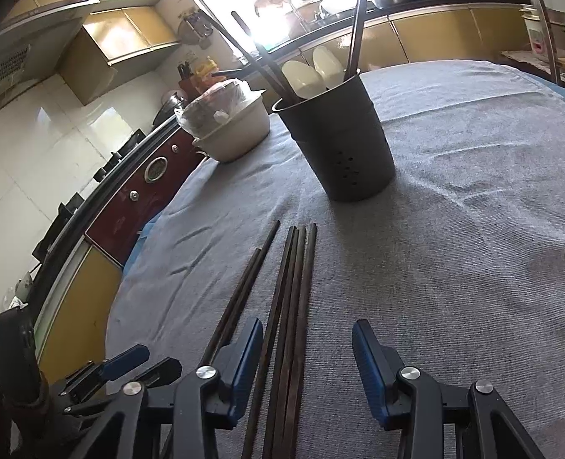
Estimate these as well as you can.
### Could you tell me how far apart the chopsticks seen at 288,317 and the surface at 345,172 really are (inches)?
around 4.9 in

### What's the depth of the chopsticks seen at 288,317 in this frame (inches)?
around 6.9 in

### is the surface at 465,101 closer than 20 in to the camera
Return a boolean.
true

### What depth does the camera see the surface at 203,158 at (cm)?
around 87.2 cm

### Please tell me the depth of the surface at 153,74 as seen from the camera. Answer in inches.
around 58.2 in

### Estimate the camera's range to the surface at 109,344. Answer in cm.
around 32.1 cm

